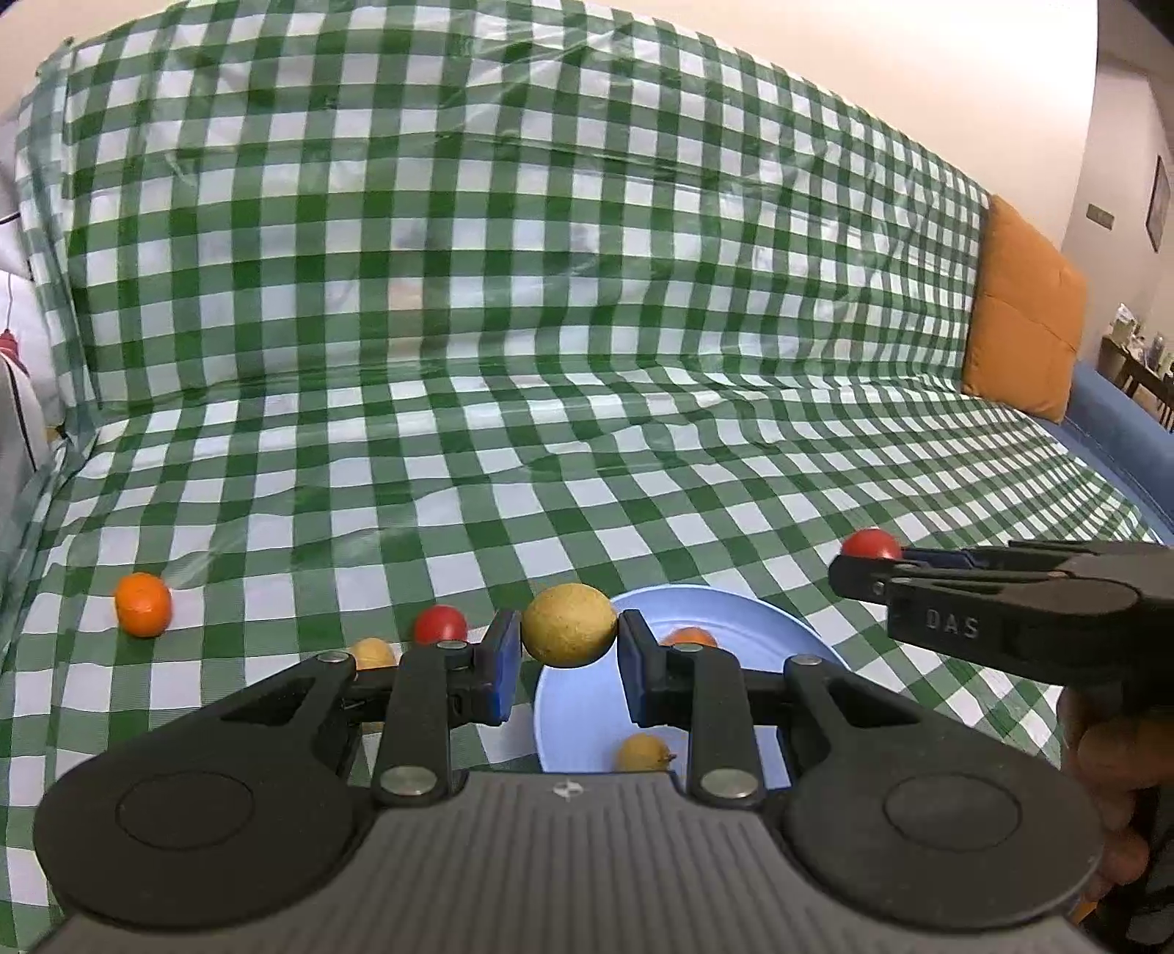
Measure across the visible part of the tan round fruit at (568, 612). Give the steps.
Actual size ≈ 2.3 cm
Endpoints: (568, 583), (568, 667)
Size in pixels = 667 - 583 = 84 px
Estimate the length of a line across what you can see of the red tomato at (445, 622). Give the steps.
Actual size ≈ 3.1 cm
Endpoints: (413, 626), (466, 621)
Size in pixels = √((466 - 413)² + (626 - 621)²) = 53 px
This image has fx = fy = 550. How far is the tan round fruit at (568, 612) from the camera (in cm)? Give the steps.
Depth = focal length · actual size / size in pixels = 550 · 2.3 / 84 = 15.1 cm
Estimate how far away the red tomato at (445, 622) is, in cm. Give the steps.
Depth = focal length · actual size / size in pixels = 550 · 3.1 / 53 = 32.2 cm
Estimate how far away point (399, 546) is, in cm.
35.7
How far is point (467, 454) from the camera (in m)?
0.453
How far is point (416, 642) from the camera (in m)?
0.296
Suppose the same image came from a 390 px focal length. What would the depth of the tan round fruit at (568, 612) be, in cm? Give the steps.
Depth = focal length · actual size / size in pixels = 390 · 2.3 / 84 = 10.7 cm
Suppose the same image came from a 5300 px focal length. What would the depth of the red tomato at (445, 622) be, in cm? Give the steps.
Depth = focal length · actual size / size in pixels = 5300 · 3.1 / 53 = 310.0 cm
